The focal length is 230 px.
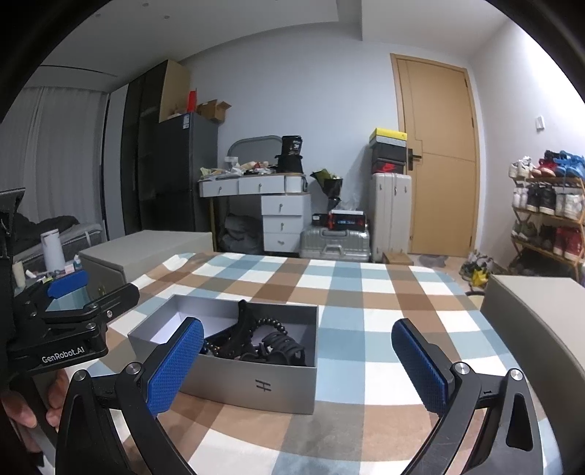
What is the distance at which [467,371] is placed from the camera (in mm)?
56

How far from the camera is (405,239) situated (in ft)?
5.087

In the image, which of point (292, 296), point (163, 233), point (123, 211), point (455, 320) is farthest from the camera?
point (123, 211)

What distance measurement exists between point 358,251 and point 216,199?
4.668 feet

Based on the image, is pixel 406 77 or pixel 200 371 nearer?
pixel 200 371

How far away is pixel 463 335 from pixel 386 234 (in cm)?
140.3

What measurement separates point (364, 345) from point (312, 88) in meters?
2.306

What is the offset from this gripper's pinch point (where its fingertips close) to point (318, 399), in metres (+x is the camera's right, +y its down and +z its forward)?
(0.017, 0.100, 0.051)

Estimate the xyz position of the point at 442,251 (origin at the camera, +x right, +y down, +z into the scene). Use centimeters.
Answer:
(145.8, -2.1, 196.6)

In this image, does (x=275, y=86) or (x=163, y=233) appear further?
(x=275, y=86)

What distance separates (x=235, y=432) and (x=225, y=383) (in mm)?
47

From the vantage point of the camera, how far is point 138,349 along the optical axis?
16.3cm

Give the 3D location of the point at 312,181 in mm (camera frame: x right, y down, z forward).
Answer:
(123, -673, 2005)

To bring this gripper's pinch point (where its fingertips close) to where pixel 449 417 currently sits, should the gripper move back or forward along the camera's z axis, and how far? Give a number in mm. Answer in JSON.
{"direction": "back", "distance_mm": 89}

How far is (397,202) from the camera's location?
148.4 centimetres

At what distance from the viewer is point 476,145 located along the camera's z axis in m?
1.542

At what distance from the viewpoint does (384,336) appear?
0.892ft

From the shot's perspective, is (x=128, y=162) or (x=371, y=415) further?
(x=128, y=162)

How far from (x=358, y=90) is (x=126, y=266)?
2.265 meters

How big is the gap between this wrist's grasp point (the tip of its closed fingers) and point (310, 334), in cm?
11.4

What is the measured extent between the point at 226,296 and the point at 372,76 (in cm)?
234.1

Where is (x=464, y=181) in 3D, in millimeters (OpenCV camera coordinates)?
(1646, -725, 1707)

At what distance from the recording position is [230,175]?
1.761 meters

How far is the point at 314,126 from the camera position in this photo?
6.206 ft

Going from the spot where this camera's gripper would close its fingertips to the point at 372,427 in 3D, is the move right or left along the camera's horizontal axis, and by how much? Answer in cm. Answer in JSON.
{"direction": "right", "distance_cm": 6.2}

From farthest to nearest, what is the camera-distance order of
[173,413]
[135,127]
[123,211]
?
[123,211]
[135,127]
[173,413]

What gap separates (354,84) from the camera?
1.677m
